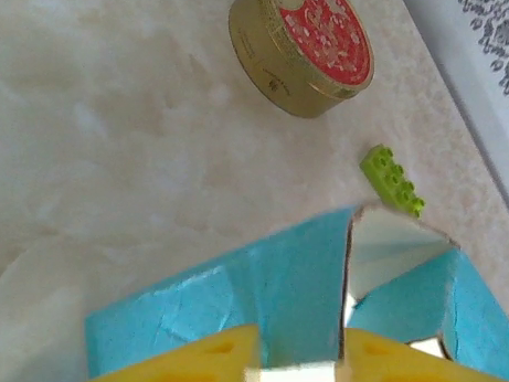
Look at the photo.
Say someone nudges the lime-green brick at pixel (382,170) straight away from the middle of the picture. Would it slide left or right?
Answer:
Right
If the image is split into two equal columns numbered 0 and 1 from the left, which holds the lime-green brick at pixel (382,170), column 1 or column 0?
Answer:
Column 1
